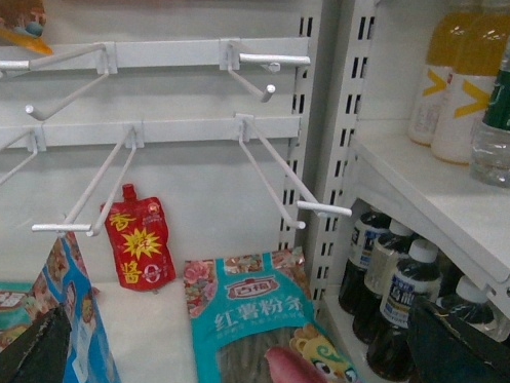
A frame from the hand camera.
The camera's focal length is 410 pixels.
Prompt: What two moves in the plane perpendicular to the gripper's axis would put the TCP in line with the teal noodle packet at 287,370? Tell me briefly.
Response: Shift 9.4 centimetres right and 30.1 centimetres down.

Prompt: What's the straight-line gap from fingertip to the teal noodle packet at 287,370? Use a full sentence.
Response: The teal noodle packet at 287,370 sits 39.9 centimetres from the gripper's fingertips.

